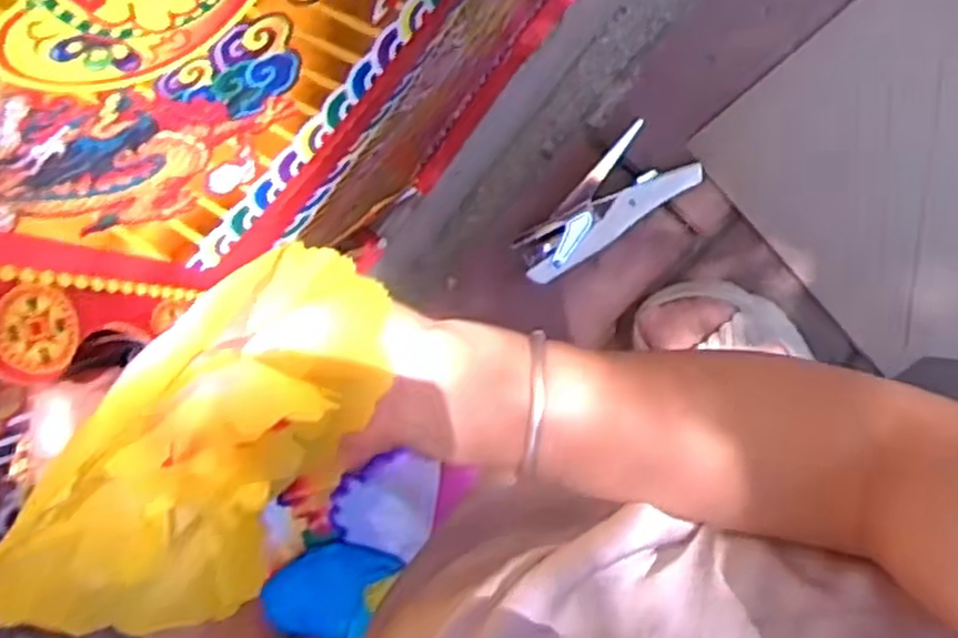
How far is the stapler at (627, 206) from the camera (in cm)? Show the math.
Endpoints: (528, 280), (700, 163)
Physical span: about 17.5 cm
Span in the image = sqrt((700 - 528)^2 + (280 - 163)^2) = 208 px
Focal length: about 810 px
Distance from the camera = focal length * physical span / span in the image = 810 * 17.5 / 208 = 68.1 cm
